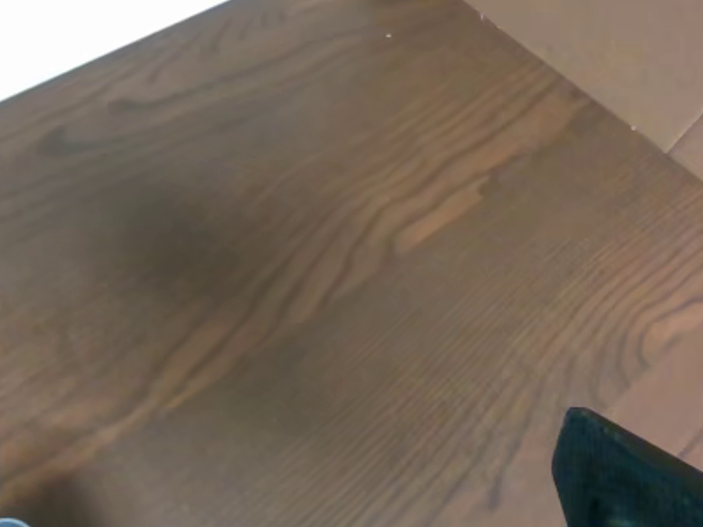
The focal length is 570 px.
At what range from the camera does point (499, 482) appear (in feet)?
1.344

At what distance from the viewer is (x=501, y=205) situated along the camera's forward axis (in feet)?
1.725

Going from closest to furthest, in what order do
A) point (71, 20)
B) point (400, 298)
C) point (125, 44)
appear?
point (400, 298) < point (71, 20) < point (125, 44)

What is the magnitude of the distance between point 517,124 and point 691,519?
544mm

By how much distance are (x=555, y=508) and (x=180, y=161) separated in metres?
0.397

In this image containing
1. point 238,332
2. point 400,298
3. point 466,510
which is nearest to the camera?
point 466,510

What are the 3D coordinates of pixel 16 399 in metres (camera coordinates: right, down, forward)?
(-0.239, 0.098, 0.383)

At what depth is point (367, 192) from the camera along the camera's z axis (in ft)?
1.683

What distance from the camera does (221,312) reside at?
1.432 ft

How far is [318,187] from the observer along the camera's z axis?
0.508m

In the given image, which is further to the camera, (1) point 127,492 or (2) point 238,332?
(2) point 238,332

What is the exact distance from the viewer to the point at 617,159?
22.45 inches

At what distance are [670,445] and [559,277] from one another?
140 millimetres

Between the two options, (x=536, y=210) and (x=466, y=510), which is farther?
(x=536, y=210)

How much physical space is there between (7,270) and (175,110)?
0.702ft

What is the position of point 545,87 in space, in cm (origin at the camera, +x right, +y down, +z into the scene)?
(19.5, -18.0, 60.7)

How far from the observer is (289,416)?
40.7 cm

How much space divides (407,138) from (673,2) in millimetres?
239

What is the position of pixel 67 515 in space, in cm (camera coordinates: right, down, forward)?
(-18.5, 16.5, 35.5)

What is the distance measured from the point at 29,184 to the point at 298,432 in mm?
315

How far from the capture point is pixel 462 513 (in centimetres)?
39.6

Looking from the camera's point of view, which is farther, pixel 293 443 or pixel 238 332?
pixel 238 332

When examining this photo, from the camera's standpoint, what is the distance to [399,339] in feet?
1.471
